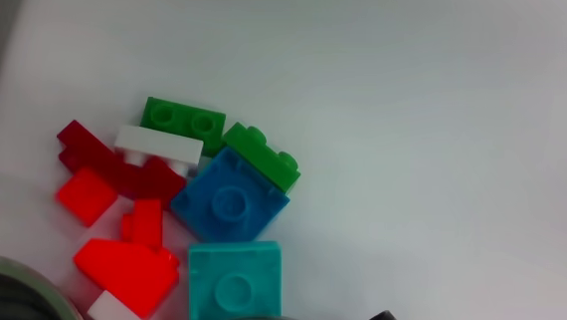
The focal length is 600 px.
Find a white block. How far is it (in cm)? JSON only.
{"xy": [157, 146], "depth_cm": 22.3}
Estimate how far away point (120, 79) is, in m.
0.246
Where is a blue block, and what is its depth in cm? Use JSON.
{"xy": [230, 196], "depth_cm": 22.4}
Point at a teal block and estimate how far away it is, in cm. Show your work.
Position in the image: (236, 284)
Edges: (188, 288), (281, 284)
Size in pixels = √((281 − 188)² + (288 − 284)²) = 93 px
Actual size ≈ 3.2 cm
Distance = focal length × actual size / size in pixels = 600 × 3.2 / 93 = 20.6 cm
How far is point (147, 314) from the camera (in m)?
0.204
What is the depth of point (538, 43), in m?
0.271
